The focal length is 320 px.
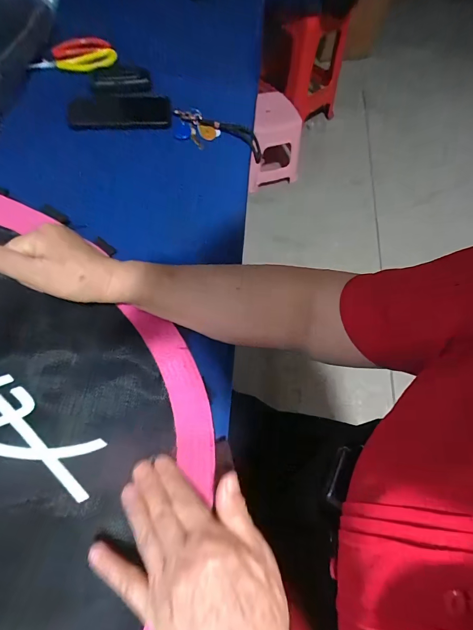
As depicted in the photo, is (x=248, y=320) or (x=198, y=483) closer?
(x=198, y=483)

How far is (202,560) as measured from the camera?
0.751ft

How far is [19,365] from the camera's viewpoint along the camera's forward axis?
1.139ft

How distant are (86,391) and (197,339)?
13.0 cm

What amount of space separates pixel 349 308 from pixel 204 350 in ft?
0.538

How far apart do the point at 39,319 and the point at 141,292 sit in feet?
0.406

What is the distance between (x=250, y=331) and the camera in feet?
1.142

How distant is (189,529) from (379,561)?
5.33 inches

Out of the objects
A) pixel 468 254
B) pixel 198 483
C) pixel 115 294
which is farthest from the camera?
pixel 115 294

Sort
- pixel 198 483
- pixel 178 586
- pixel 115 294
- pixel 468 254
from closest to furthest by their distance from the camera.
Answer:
pixel 178 586 < pixel 468 254 < pixel 198 483 < pixel 115 294

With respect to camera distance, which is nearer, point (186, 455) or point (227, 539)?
point (227, 539)

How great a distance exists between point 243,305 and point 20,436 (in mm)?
258

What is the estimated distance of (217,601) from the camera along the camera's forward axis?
0.215 metres

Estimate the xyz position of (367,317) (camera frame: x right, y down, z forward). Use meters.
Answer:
(0.123, 0.002, 0.303)

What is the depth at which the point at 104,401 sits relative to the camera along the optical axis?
0.340 meters

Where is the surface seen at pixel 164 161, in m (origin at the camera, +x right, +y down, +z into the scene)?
(-0.127, -0.271, 0.572)

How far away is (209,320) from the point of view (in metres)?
0.351

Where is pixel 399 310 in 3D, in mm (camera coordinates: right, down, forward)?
(145, -4, 286)

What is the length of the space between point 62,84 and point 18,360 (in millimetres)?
533

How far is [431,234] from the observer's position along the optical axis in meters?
1.194

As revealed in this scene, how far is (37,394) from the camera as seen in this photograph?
339 millimetres

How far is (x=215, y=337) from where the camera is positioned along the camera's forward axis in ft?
1.191

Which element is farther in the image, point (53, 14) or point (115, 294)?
point (53, 14)
